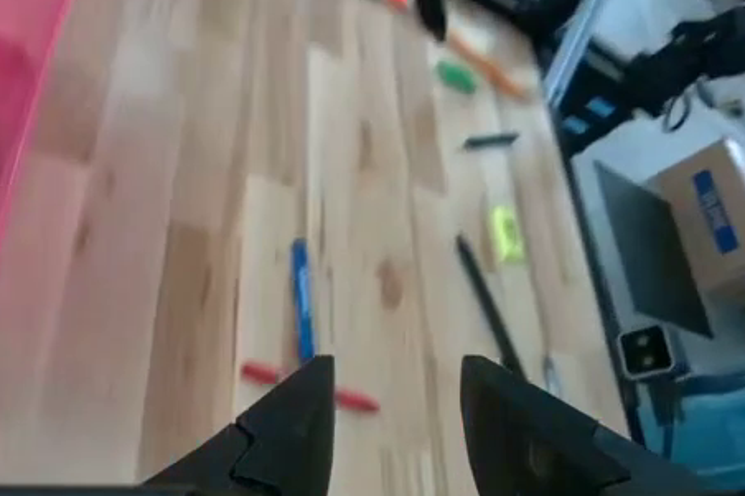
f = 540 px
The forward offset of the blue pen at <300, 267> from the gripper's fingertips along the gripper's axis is 8.7in.
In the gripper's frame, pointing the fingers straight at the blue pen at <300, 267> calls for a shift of 1.8in to the left and 1.8in down.
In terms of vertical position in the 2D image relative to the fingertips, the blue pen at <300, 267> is further up.
